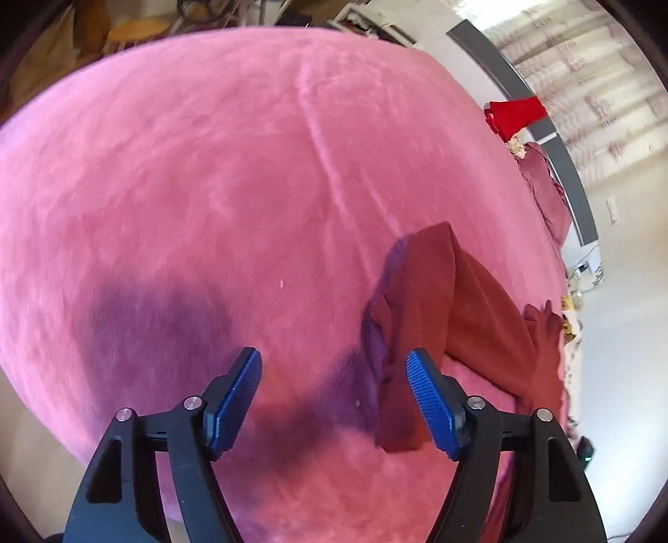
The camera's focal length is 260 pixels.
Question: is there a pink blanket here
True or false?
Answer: True.

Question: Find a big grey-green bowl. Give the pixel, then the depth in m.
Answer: This photo doesn't show any big grey-green bowl.

